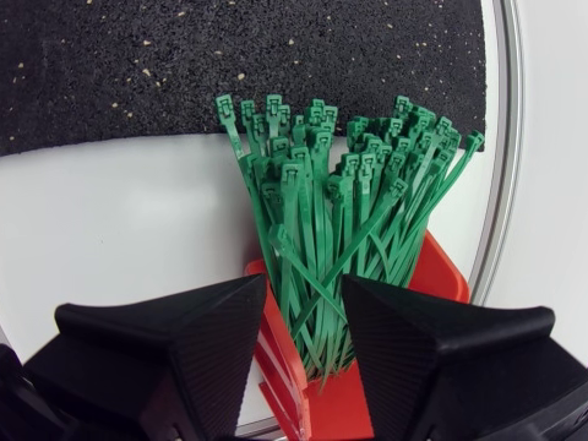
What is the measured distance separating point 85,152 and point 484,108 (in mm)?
439

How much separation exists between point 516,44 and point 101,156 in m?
0.56

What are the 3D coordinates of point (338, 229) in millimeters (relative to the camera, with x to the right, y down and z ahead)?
(23, 5, 144)

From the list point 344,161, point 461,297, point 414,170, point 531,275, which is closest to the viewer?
point 344,161

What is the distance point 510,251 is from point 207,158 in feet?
1.66

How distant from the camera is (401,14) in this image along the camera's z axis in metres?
0.20

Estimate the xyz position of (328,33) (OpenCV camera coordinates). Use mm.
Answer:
(26, -146, 181)

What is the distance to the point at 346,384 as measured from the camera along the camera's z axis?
280 mm

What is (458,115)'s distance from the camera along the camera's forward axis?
271 millimetres

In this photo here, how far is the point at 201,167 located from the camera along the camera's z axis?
18.5 cm

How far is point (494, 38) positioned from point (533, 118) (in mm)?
150

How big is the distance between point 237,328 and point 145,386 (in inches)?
1.85

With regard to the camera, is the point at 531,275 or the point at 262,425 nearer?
the point at 262,425

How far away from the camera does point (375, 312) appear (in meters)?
0.08

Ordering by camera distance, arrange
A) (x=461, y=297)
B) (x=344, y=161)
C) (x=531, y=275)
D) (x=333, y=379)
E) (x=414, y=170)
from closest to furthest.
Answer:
(x=344, y=161) → (x=414, y=170) → (x=461, y=297) → (x=333, y=379) → (x=531, y=275)

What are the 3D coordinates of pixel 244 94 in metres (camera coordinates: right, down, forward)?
(-0.034, -0.084, 0.173)

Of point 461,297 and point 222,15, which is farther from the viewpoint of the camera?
point 461,297

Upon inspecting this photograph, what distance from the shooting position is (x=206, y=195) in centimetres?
19.4

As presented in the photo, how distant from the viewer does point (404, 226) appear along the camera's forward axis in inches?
6.38

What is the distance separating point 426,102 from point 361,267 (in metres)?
0.19

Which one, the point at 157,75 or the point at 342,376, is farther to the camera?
the point at 342,376

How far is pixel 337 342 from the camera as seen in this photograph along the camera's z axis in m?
0.20

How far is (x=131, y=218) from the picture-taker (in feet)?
0.57
